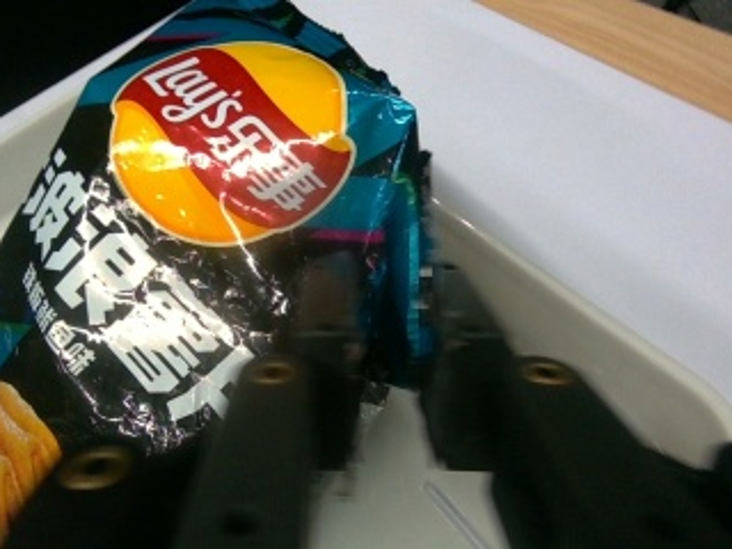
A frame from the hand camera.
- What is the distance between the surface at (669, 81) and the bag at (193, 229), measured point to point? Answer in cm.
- ~28.2 centimetres
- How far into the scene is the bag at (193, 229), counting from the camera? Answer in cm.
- ~10.3 centimetres
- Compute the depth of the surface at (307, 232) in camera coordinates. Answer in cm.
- ~10.6 centimetres
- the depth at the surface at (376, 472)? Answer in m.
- ~0.175 metres
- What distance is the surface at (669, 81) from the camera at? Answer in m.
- ~0.278 metres
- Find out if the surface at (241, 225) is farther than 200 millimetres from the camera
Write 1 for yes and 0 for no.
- 0
